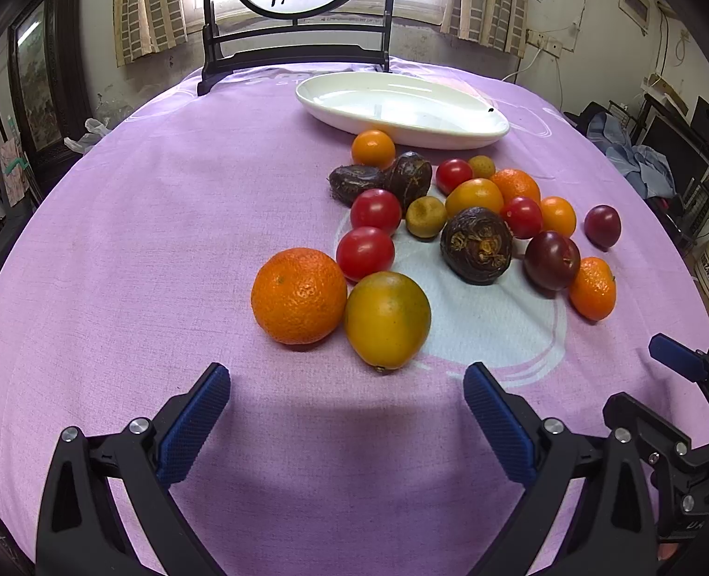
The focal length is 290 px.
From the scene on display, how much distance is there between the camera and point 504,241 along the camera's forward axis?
0.149 meters

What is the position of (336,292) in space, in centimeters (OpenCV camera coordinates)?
(-0.7, 0.2, 12.0)

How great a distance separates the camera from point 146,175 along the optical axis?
0.213m

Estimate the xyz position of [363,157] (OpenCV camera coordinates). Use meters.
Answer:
(0.008, -0.101, 0.205)

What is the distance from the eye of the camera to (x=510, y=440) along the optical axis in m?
0.069

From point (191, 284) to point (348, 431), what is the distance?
0.118m

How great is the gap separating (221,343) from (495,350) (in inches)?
5.53

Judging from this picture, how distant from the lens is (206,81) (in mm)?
382

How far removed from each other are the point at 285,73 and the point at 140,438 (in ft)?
1.882

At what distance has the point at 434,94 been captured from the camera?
344 millimetres

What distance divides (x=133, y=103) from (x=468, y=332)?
1598 mm

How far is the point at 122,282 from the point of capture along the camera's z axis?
14.4cm

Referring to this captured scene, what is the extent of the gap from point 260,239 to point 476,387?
0.146 metres

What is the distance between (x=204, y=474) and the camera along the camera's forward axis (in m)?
0.092

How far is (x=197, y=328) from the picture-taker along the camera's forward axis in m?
0.133

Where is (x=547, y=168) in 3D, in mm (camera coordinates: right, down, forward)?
(242, -149, 274)

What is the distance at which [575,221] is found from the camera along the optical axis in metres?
0.172

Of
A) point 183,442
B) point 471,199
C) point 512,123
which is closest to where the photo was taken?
point 183,442

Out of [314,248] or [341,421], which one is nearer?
[341,421]

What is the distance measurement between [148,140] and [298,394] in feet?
1.183

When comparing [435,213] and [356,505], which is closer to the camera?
[356,505]

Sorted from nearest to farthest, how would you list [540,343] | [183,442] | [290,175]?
[183,442], [540,343], [290,175]

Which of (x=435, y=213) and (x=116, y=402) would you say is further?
(x=435, y=213)
